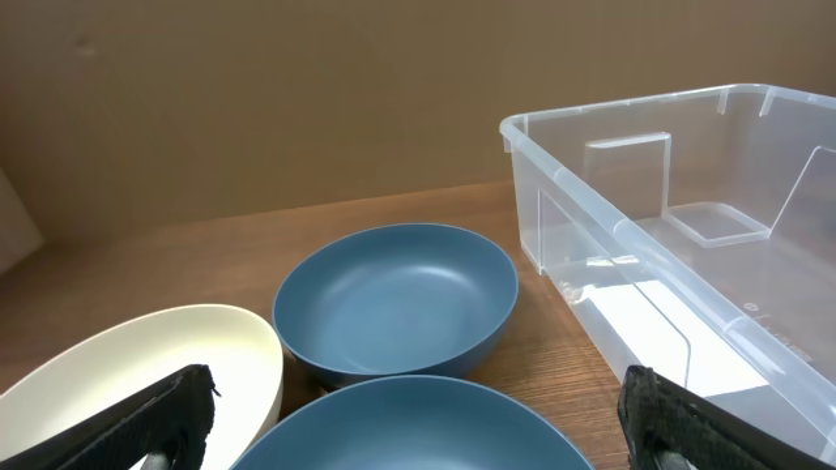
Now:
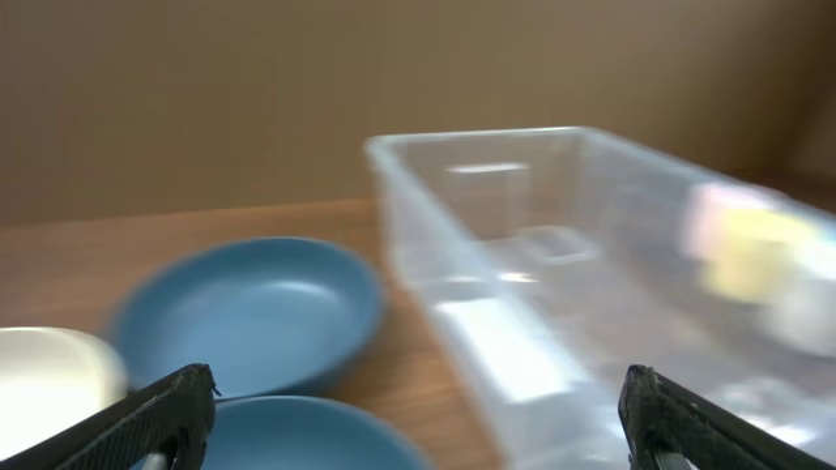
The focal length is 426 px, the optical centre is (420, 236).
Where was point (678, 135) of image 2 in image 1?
out of view
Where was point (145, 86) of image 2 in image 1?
[292, 92]
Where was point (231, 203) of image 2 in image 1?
[366, 193]
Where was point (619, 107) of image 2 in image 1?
[800, 54]
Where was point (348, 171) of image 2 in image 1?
[474, 156]
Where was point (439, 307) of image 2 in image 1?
[579, 293]
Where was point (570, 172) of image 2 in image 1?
[732, 139]
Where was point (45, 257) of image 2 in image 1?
[223, 247]
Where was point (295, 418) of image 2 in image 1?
[440, 397]
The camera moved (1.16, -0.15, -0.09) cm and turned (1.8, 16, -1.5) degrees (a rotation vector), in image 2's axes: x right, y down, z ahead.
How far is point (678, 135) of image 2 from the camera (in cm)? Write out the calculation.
In image 1: out of view, so can't triangulate
Estimated depth ~ 75.3 cm
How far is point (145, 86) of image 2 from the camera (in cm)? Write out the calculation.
In image 1: (292, 92)
Lens distortion: small
Without the rotation = (292, 92) rotated by (-1.8, -16, 1.5) degrees = (153, 83)
Parallax in x = 153 - 145 = 8 px, too small to triangulate
Estimated depth ~ 47.8 cm
